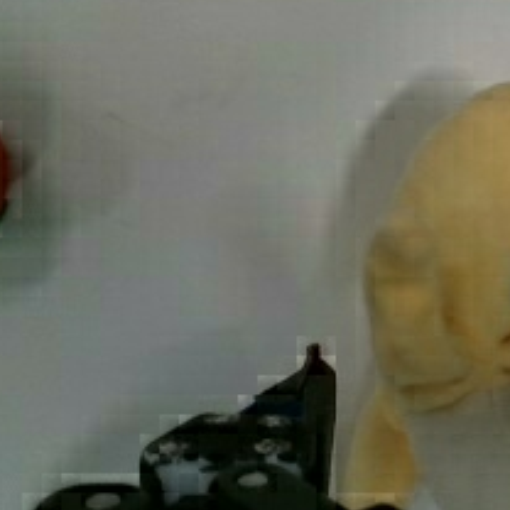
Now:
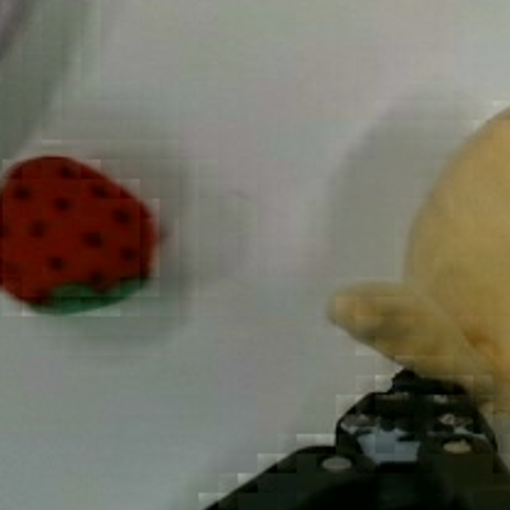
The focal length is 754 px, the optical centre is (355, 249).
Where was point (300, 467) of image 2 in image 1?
on the gripper
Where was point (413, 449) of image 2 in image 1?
on the gripper
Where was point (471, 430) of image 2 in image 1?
on the gripper
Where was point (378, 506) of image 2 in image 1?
on the gripper
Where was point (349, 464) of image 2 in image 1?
on the gripper
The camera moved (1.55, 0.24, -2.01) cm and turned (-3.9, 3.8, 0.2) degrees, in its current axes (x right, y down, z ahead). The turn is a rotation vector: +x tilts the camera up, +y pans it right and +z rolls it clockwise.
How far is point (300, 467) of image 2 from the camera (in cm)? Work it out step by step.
Same point in image 1: it moves with the camera, so can't triangulate
Depth by eye ≈ 10.6 cm
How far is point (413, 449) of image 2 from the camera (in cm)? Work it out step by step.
Same point in image 1: it moves with the camera, so can't triangulate
Depth by eye ≈ 11.3 cm
